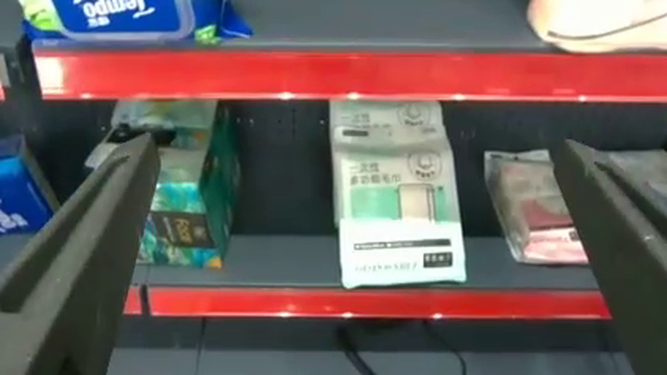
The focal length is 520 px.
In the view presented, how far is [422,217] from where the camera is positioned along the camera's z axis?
28.81 inches

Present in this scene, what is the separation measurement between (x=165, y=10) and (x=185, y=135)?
0.26 meters

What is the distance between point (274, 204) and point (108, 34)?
1.446 feet

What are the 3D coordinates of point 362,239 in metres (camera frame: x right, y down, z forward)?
(0.041, 0.072, 0.717)

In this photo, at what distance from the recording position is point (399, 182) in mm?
735

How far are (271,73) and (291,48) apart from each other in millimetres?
27

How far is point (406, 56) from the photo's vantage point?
1.411 ft

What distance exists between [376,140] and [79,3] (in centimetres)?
45.6

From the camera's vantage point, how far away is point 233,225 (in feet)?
2.57

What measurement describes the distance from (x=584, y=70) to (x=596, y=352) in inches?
34.06

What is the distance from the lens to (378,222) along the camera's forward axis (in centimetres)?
72.4

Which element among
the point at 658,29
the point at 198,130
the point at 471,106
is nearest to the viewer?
the point at 658,29

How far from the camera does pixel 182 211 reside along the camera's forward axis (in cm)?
62.9

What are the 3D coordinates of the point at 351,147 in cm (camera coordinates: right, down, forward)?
(2.7, -5.7, 74.3)

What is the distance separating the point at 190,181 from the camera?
600 mm

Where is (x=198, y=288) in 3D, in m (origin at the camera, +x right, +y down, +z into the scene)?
(-0.185, 0.139, 0.711)

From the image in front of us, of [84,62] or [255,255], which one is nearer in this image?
[84,62]

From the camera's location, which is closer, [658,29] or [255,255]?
[658,29]

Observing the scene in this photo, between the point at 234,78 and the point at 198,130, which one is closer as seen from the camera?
the point at 234,78

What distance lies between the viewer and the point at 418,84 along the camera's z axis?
44.0 cm

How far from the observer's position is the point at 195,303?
71.8 cm

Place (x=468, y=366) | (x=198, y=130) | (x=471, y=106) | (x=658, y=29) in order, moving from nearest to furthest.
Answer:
1. (x=658, y=29)
2. (x=198, y=130)
3. (x=471, y=106)
4. (x=468, y=366)

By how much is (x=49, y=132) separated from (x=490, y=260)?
2.362ft
